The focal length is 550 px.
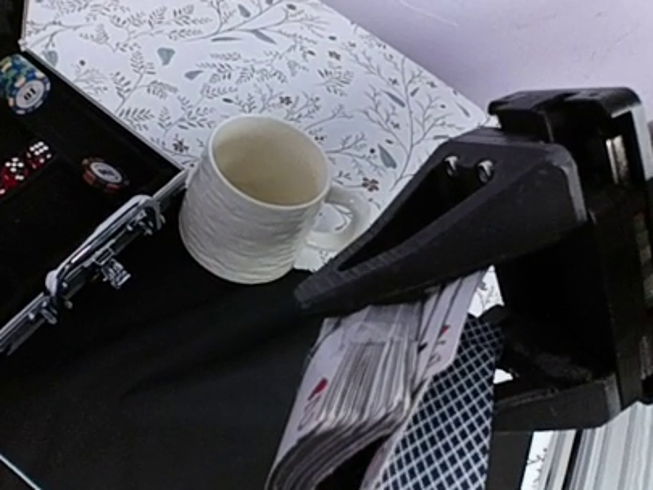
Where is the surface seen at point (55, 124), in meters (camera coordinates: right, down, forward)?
(-0.218, -0.095, 0.399)

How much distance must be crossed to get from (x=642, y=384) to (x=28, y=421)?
1.026 ft

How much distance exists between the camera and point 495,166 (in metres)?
0.138

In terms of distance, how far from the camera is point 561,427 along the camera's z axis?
0.144 m

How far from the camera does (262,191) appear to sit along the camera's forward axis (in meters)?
0.407

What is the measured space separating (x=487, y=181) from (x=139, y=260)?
0.292 meters

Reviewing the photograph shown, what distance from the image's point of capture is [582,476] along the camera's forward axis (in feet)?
1.333

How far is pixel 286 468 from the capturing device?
95 millimetres

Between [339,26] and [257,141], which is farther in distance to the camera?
[339,26]

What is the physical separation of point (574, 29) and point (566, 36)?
15 millimetres

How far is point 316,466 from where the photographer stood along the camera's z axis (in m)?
0.094

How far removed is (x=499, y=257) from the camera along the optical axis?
0.128m

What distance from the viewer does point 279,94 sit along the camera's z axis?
1.806 feet

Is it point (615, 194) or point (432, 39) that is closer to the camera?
point (615, 194)

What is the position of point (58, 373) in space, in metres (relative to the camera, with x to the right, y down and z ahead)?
(-0.166, 0.079, 0.307)

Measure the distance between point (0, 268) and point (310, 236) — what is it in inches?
9.15

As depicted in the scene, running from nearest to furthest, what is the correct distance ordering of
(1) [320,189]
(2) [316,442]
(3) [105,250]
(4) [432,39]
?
(2) [316,442]
(3) [105,250]
(1) [320,189]
(4) [432,39]

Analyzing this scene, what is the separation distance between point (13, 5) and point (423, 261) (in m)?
0.428

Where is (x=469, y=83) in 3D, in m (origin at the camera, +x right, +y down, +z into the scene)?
(0.206, -0.234, 0.750)

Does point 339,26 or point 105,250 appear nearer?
point 105,250

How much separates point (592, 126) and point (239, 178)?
11.88 inches

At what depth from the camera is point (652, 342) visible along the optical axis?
14.3 centimetres

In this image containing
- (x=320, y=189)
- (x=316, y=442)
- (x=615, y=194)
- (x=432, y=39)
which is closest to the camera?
(x=316, y=442)
